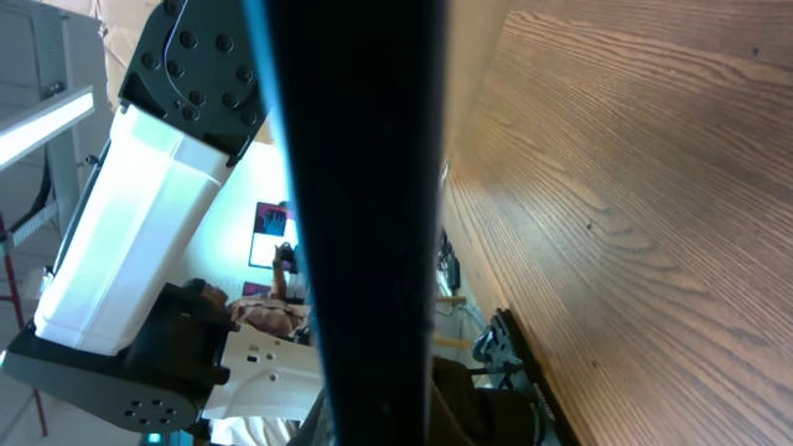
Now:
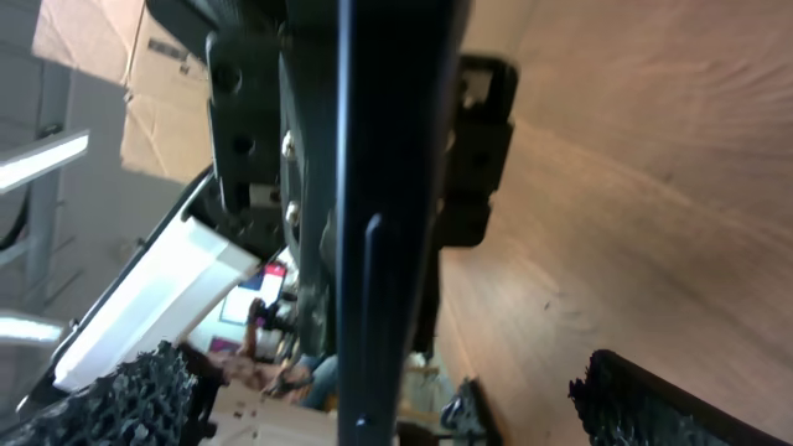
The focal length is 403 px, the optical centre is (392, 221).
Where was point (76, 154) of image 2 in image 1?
[84, 112]
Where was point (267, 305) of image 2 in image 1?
[292, 248]
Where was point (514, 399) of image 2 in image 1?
[554, 328]
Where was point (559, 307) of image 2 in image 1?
[605, 225]
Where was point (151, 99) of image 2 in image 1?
[128, 31]
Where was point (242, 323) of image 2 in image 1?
[269, 267]
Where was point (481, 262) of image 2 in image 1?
[507, 183]
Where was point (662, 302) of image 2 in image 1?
[742, 210]
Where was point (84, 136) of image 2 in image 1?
[89, 93]
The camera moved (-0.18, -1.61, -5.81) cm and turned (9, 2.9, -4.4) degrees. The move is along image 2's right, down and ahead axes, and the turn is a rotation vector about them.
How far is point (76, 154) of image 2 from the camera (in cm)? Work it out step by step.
In image 1: (84, 112)
Lens distortion: small
With the camera's turn undone = (84, 112) rotated by (-9, -2.9, 4.4) degrees = (69, 151)
Parallax in x = 69 - 76 = -7 px, too small to triangulate
Depth by eye: about 283.6 cm
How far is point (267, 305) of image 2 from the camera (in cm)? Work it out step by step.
In image 1: (292, 248)
Lens distortion: small
With the camera's turn undone = (292, 248) rotated by (-9, -2.9, 4.4) degrees = (263, 305)
Parallax in x = 263 - 267 = -4 px, too small to triangulate
Depth by eye: about 251.3 cm
